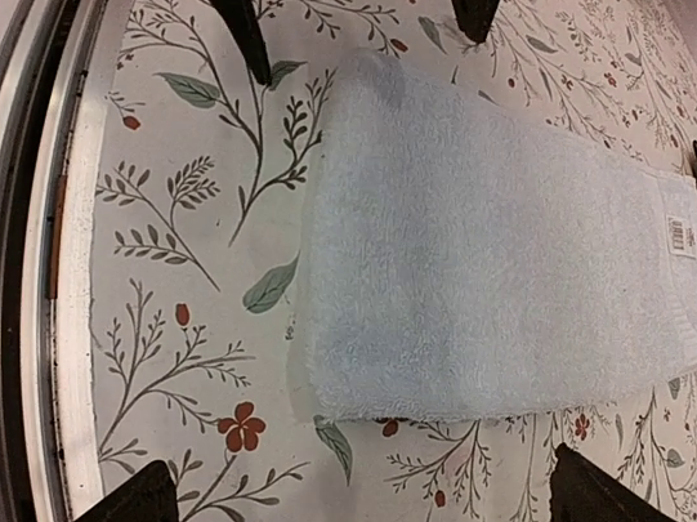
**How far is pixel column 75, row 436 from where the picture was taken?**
0.135m

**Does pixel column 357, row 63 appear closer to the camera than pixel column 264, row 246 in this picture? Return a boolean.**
False

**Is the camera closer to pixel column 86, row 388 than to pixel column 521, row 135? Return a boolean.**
True

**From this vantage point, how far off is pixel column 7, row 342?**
0.143m

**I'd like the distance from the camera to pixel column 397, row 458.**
0.174m

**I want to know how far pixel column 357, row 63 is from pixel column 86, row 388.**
0.198m

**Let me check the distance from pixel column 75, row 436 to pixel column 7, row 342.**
0.052m

